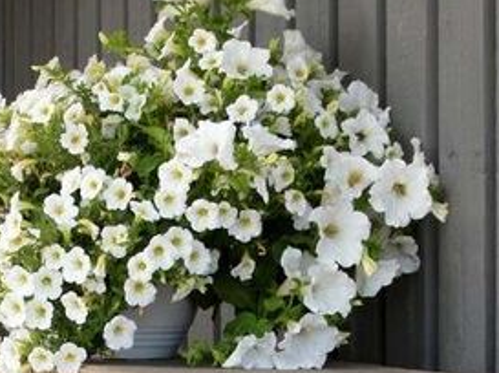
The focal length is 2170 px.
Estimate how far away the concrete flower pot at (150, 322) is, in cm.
362.1
